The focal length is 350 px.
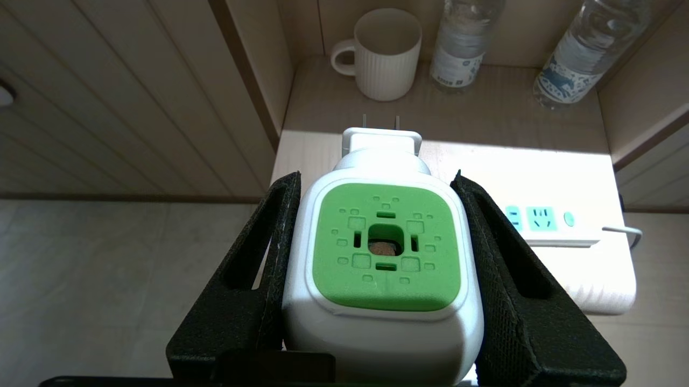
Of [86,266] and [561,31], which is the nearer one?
[561,31]

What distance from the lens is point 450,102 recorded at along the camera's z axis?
21.45 inches

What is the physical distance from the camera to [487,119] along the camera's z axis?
52.8 cm

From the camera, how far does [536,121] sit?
52.1cm

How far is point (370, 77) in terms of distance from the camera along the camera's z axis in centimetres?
51.5

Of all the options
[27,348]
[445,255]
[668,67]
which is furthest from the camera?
[27,348]

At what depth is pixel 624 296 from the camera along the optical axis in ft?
1.385

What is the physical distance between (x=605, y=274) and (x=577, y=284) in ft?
0.120

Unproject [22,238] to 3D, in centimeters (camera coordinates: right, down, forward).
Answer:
(-140.5, 18.1, 152.1)

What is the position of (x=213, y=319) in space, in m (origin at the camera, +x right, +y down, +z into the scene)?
(-0.025, 0.023, 0.067)

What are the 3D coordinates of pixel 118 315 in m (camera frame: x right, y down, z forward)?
(-0.854, 0.446, 1.312)

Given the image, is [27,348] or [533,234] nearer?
[533,234]

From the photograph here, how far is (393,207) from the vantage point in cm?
8.5

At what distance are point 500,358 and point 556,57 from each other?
52.0cm

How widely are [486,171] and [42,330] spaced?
5.570ft

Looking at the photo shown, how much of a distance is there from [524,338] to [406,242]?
29mm

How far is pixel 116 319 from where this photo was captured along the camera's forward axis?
1.306 m

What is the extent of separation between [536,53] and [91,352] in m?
1.640

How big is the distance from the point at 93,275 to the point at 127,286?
0.170 m

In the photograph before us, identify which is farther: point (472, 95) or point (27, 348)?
point (27, 348)

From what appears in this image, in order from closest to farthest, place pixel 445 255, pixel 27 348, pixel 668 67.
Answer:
pixel 445 255
pixel 668 67
pixel 27 348

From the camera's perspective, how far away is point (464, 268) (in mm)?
77

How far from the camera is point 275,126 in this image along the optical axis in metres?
0.521
